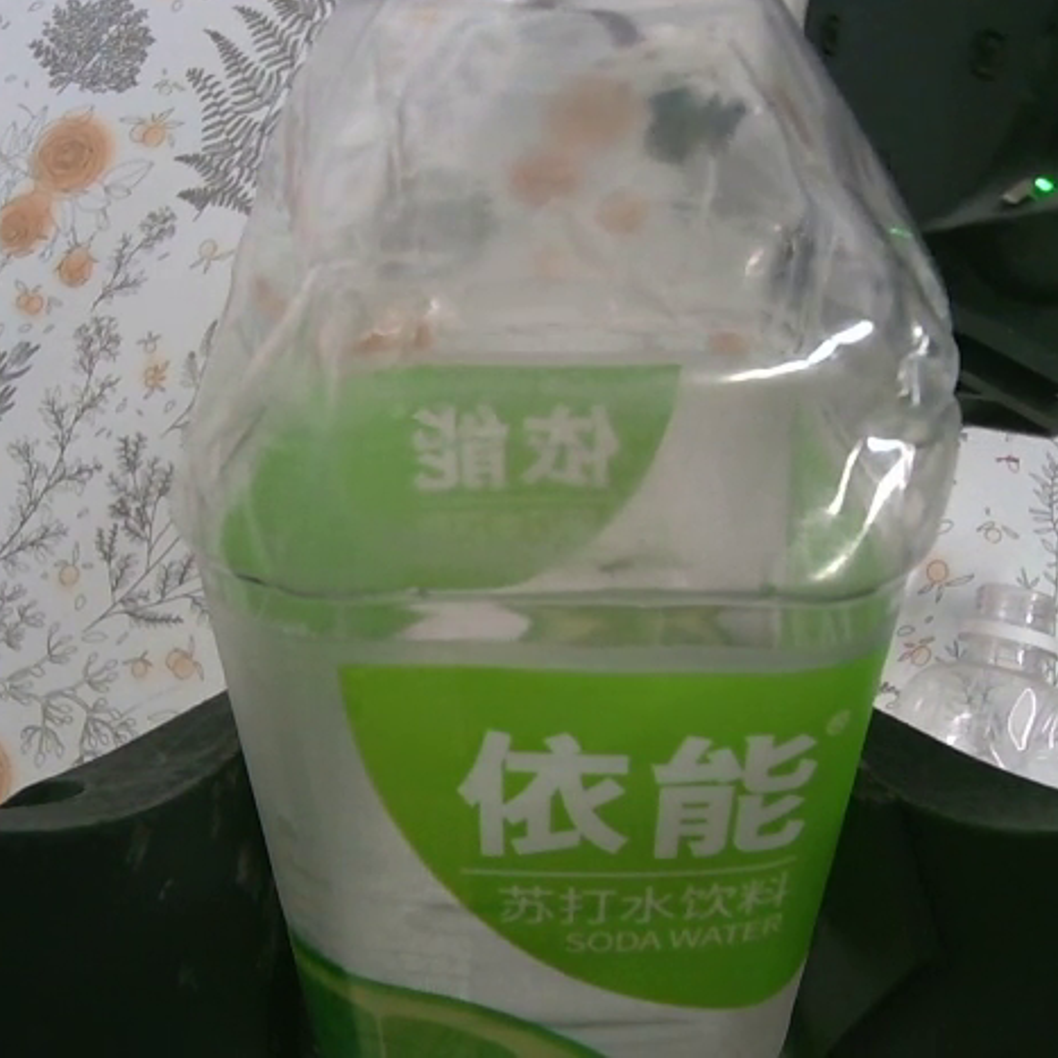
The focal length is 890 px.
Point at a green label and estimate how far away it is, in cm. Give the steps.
Position in the image: (633, 825)
Edges: (409, 839), (837, 830)
Span in the image = sqrt((837 - 409)^2 + (839 - 830)^2) = 428 px
True span: about 3.7 cm
Distance from the camera = focal length * true span / span in the image = 890 * 3.7 / 428 = 7.7 cm
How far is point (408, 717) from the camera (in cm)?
6.9
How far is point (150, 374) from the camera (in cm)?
40.3
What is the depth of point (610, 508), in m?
0.070
